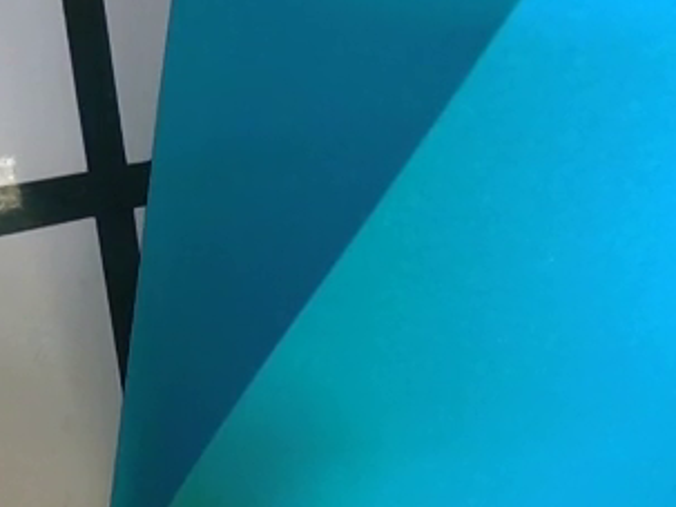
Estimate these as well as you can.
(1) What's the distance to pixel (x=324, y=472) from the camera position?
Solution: It's roughly 3.6in from the lens.
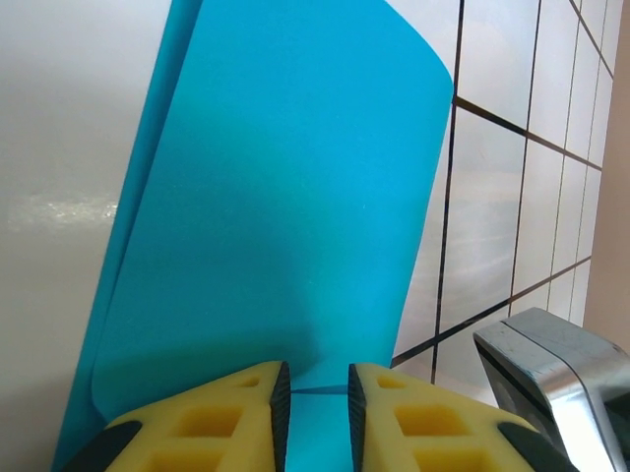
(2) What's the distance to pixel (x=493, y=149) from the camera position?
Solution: It's roughly 7.5in from the lens.
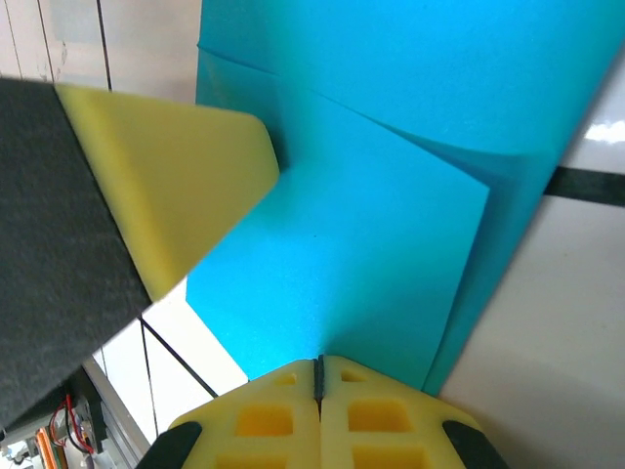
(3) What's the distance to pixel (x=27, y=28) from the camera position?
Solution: It's roughly 9.7in from the lens.
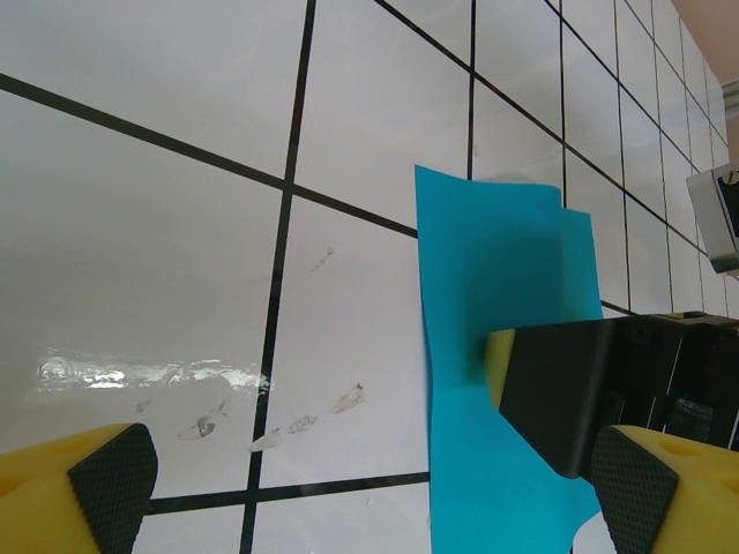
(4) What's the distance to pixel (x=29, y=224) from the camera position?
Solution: It's roughly 4.3in from the lens.
